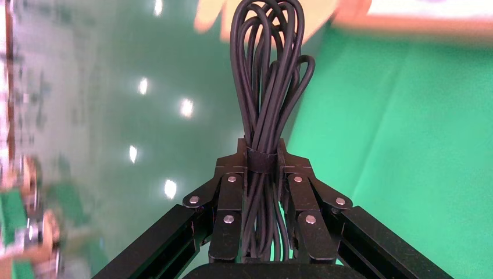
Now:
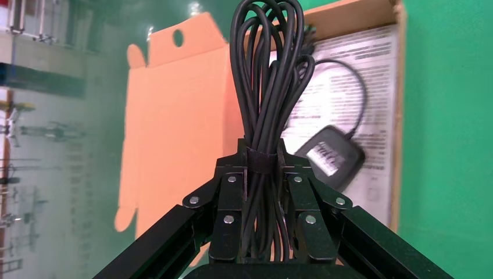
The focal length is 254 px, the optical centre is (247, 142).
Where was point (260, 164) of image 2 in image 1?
moved
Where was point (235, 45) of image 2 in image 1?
moved
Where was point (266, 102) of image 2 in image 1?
moved
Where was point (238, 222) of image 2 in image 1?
on the gripper
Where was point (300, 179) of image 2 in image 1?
on the gripper
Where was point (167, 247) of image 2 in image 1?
on the gripper
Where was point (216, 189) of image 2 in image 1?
on the gripper
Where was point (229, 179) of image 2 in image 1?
on the gripper
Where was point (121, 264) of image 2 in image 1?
on the gripper
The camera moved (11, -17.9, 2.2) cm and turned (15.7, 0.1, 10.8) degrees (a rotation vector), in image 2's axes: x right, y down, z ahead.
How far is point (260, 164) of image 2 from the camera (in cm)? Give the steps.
In image 1: it moved, so can't triangulate
Estimated depth ≈ 14.4 cm
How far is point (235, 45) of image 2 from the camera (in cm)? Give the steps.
In image 1: it moved, so can't triangulate
Estimated depth ≈ 13.8 cm
